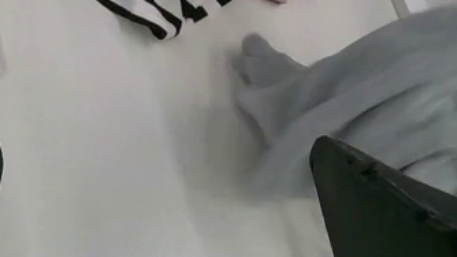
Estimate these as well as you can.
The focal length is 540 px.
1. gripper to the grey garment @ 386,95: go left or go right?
Right, as far as I can tell.
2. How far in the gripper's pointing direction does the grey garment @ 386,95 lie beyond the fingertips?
10.4 centimeters from the fingertips.
